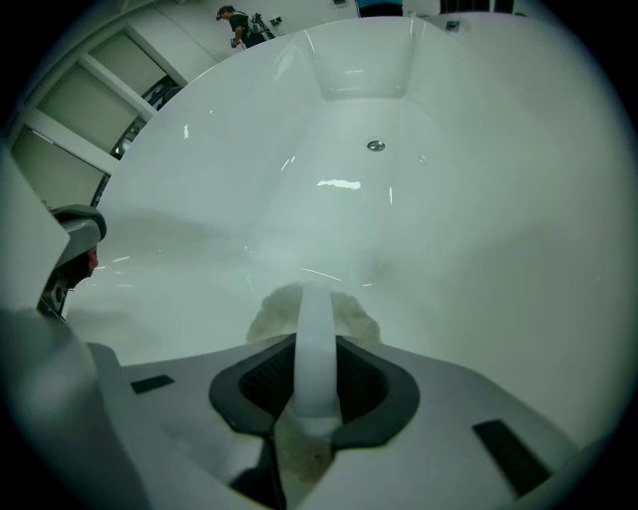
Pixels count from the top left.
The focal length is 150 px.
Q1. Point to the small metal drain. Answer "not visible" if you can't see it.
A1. x=375, y=145

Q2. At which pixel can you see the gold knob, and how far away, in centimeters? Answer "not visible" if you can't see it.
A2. not visible

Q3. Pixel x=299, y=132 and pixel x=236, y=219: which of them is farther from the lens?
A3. Pixel x=299, y=132.

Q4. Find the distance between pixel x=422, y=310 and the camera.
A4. Approx. 30.8 centimetres.

